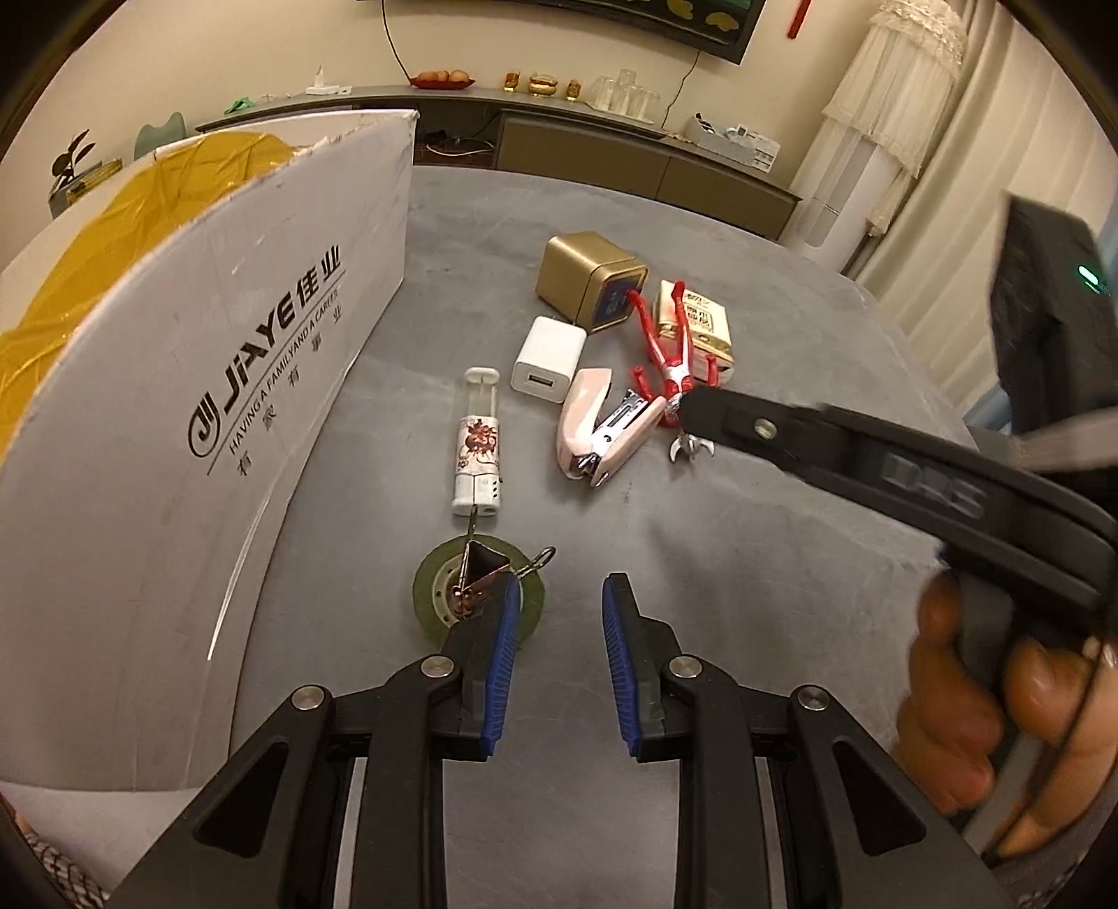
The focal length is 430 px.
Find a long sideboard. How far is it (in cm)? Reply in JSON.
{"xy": [574, 140], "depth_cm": 108.6}
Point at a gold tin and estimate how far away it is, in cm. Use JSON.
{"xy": [591, 279], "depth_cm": 23.7}
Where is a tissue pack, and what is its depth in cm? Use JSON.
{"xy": [699, 324], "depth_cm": 26.0}
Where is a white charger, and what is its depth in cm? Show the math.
Pixel: (549, 360)
Edges: (521, 350), (576, 368)
Apparent size = √((576 − 521)² + (368 − 350)²) = 58 px
Actual size ≈ 3.0 cm
Distance from the camera = focal length × actual size / apparent size = 430 × 3.0 / 58 = 22.2 cm
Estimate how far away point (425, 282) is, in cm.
26.5
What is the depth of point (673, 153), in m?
1.145
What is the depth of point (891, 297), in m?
1.340
